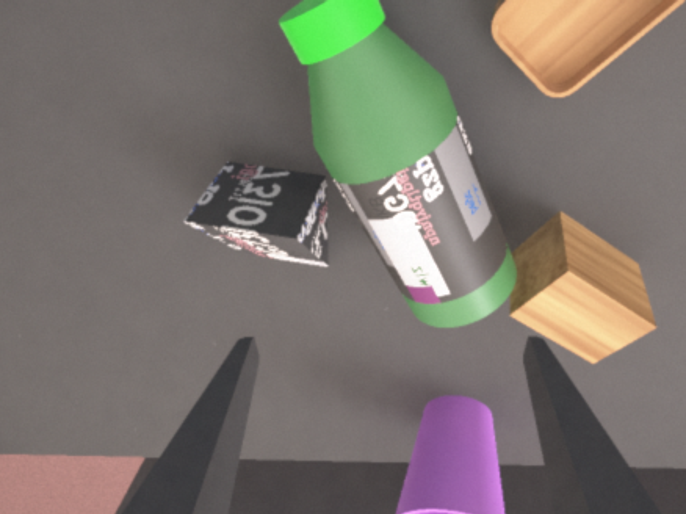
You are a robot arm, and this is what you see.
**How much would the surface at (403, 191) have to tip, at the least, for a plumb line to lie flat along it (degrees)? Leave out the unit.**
79

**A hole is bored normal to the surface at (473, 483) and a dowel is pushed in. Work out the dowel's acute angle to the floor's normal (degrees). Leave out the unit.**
83

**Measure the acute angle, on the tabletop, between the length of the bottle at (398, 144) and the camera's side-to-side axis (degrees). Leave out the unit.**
61

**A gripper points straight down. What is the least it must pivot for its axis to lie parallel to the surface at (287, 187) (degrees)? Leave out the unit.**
0

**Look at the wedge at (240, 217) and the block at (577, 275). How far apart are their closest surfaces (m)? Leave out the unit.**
0.089

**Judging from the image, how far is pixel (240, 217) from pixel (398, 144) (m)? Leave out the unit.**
0.079

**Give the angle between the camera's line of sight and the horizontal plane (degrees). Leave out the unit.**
46

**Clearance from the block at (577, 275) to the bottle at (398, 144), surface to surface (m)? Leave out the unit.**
0.005

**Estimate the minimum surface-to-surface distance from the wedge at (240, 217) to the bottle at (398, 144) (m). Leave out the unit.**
0.020

